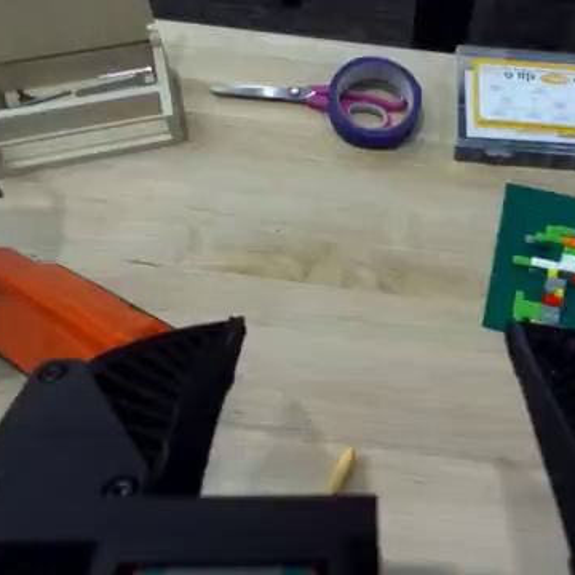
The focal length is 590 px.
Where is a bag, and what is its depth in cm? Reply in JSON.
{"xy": [42, 304], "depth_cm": 42.2}
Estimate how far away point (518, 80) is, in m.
0.602
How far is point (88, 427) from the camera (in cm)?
12.2
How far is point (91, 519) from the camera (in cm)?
10.1
